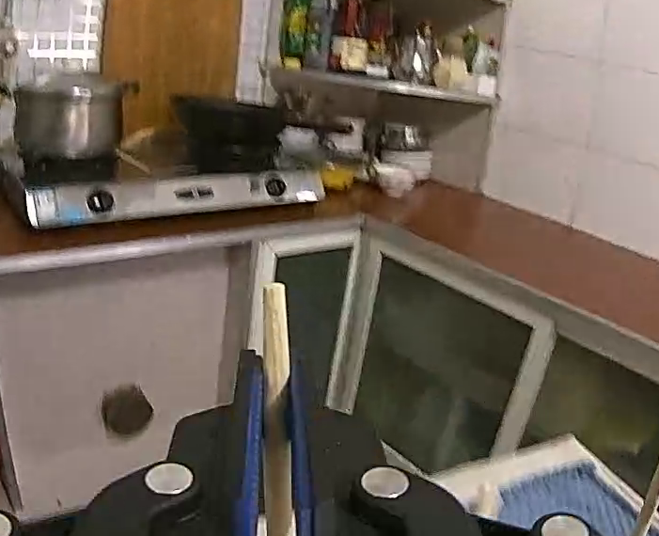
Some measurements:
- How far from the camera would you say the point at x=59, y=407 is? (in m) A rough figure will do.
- 1.13 metres
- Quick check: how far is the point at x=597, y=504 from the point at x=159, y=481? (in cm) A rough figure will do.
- 62 centimetres
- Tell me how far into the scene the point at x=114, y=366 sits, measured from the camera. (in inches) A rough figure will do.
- 47 inches
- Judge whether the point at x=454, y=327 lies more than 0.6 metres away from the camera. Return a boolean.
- true
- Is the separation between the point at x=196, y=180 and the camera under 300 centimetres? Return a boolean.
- true
